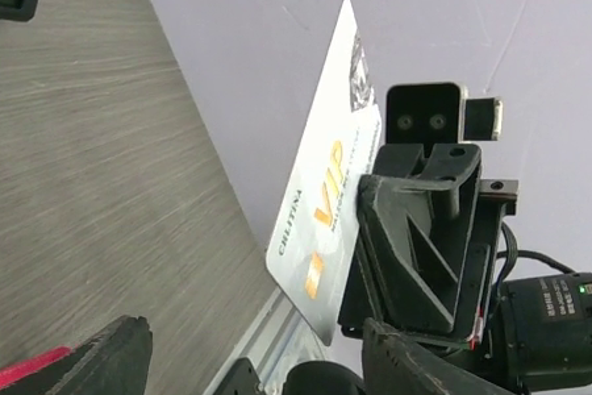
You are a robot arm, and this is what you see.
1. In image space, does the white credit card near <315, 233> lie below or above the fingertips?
Above.
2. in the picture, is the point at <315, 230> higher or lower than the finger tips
Higher.
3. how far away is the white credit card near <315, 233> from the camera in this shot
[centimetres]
13.6 cm.
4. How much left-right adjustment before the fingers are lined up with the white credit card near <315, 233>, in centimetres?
Right: 1.6 cm.
